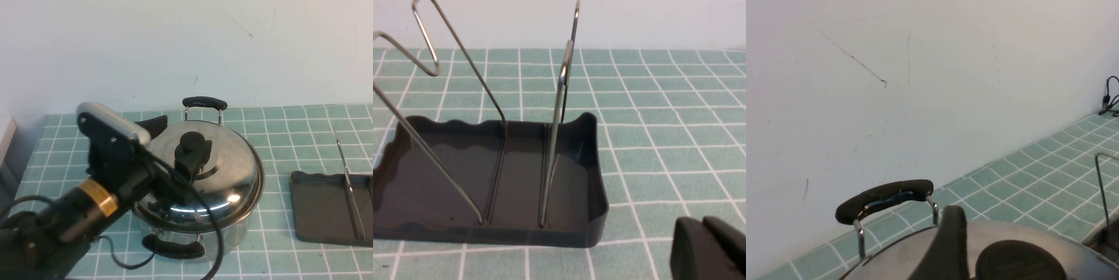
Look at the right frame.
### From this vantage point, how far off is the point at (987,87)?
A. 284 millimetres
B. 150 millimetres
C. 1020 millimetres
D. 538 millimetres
D

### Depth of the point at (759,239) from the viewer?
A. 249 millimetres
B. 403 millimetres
B

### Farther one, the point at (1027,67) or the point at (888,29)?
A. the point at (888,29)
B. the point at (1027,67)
B

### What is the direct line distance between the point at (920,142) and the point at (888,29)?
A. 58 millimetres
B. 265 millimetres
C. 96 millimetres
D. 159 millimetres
D

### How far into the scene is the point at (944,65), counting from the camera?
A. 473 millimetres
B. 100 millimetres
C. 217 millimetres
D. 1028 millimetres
A

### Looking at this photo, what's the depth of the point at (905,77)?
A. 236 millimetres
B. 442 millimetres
B

